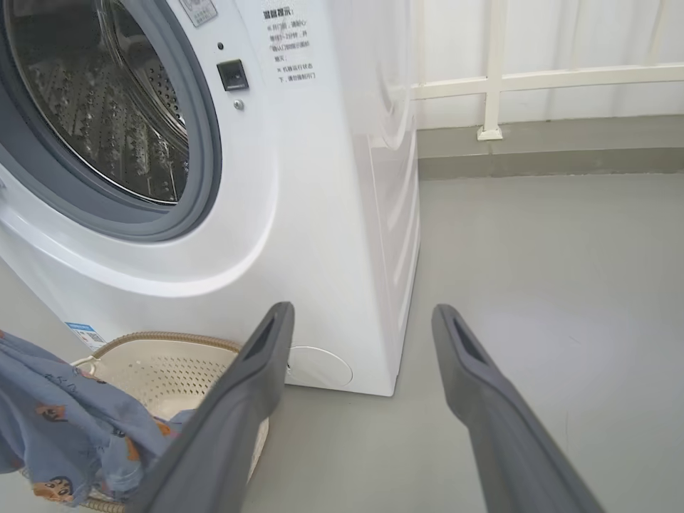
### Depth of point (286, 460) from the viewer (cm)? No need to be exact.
~48 cm

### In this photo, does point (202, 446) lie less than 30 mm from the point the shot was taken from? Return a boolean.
false

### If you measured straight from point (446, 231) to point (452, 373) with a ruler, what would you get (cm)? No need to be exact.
~77 cm

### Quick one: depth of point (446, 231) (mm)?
~820 mm

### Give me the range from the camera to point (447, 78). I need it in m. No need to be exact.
~0.99 m

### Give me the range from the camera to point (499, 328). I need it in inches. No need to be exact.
~23 in

